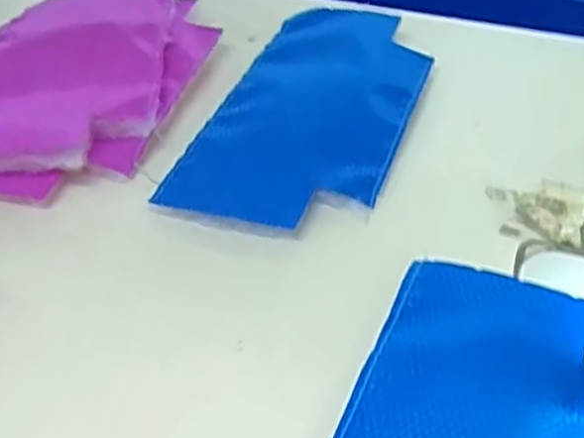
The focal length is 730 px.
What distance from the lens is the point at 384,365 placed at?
1.085 feet

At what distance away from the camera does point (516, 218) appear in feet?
1.334

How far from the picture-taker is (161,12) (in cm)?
53.5

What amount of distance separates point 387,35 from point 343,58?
0.053m

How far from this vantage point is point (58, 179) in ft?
1.412

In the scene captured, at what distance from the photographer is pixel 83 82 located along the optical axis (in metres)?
0.473

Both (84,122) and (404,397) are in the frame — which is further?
(84,122)

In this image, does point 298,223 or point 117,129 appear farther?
point 117,129

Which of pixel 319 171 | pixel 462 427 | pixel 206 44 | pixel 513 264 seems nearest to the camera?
pixel 462 427

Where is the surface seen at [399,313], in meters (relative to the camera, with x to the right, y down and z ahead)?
(0.051, 0.045, 0.351)

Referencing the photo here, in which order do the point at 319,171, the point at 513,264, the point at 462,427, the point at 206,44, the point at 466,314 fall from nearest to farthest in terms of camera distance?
1. the point at 462,427
2. the point at 466,314
3. the point at 513,264
4. the point at 319,171
5. the point at 206,44

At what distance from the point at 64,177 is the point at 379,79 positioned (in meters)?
0.206

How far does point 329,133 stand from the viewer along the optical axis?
0.444 m

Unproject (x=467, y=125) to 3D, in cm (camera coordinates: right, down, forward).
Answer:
(11.3, -6.0, 46.6)

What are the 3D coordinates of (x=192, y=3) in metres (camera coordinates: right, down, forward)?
(-0.076, -0.165, 0.563)

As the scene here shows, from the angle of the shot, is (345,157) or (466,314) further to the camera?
(345,157)

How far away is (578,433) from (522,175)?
0.561ft

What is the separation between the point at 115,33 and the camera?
0.507 m

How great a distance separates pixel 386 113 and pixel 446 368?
18.5 cm

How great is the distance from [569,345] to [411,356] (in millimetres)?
72

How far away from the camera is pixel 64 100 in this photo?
463mm

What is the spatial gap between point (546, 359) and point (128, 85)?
0.304 metres

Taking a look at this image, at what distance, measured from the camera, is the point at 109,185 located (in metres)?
0.435
